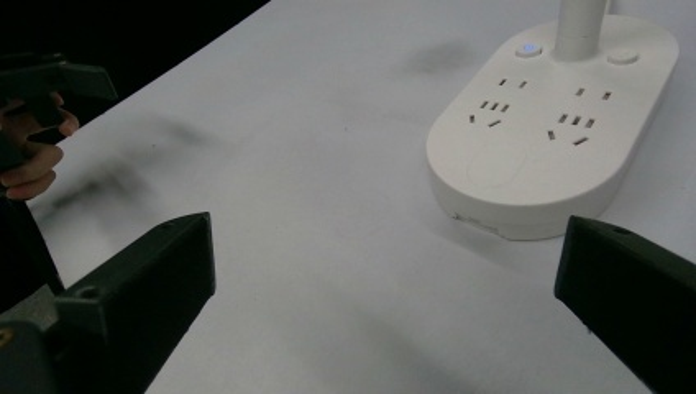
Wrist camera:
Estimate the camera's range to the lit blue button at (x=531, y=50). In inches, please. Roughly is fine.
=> 9 in.
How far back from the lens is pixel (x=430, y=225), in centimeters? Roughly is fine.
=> 20 cm.
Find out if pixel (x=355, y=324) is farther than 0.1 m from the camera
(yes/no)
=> Yes.
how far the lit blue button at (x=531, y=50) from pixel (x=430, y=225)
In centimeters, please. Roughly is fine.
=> 14 cm.
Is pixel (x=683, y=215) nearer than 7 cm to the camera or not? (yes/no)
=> No.
